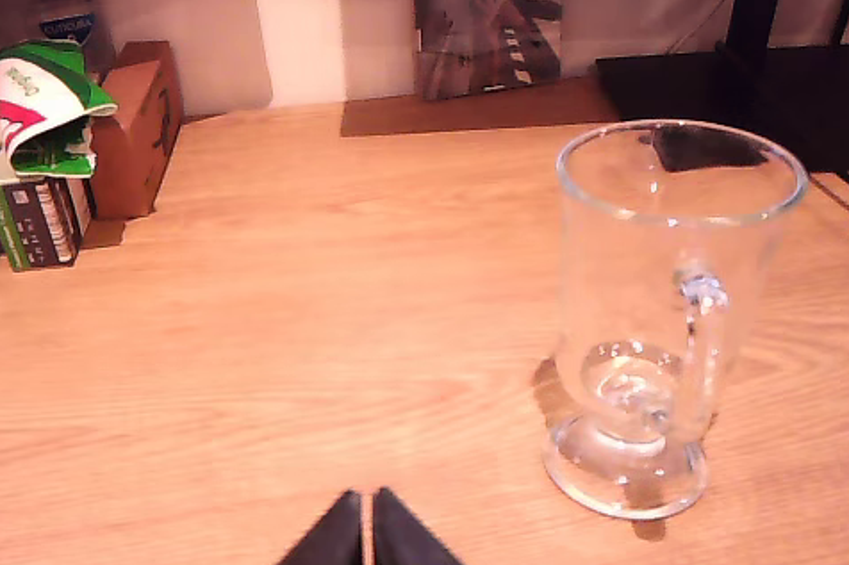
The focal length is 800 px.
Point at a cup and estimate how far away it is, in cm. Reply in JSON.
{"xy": [630, 344], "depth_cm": 22.4}
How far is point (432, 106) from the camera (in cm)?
56.7
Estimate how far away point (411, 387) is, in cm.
33.0
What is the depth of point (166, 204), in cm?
48.1
